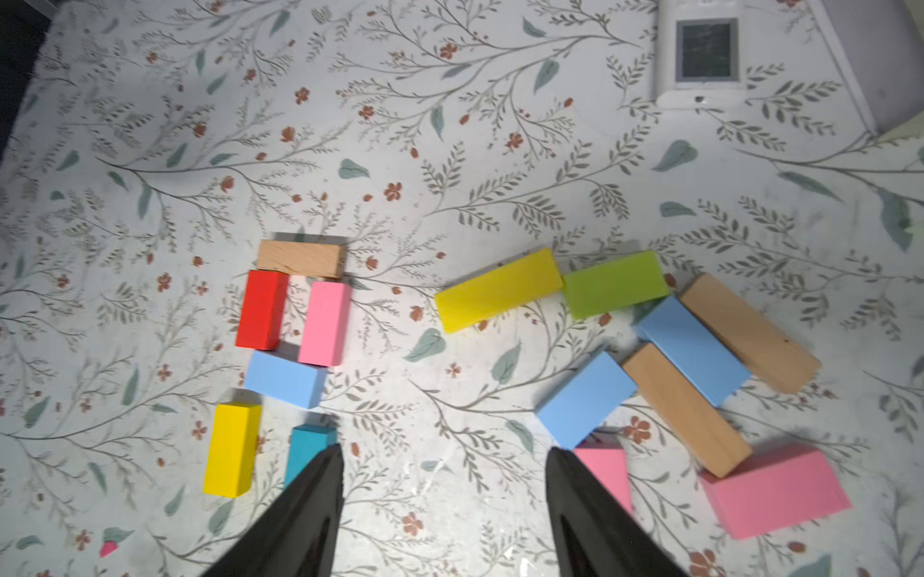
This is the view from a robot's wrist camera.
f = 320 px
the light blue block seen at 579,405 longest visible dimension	6 cm
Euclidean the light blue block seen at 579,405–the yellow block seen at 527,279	8 cm
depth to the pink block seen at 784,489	18 cm
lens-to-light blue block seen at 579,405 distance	21 cm
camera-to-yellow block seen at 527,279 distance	23 cm
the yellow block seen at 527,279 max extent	9 cm
